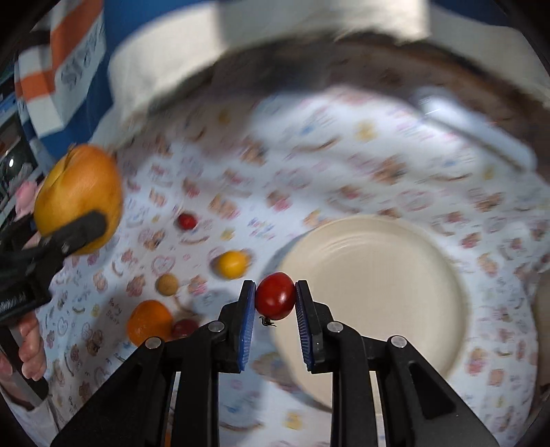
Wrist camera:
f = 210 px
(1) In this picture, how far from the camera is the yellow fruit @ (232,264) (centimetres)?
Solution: 19.8 cm
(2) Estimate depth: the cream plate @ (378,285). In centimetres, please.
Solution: 18.3 cm
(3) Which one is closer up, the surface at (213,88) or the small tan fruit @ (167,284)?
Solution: The small tan fruit @ (167,284)
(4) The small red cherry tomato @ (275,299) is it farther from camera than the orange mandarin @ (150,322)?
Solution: No
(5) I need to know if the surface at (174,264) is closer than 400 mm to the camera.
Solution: Yes
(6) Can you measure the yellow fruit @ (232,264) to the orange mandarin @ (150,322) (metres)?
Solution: 0.096 m
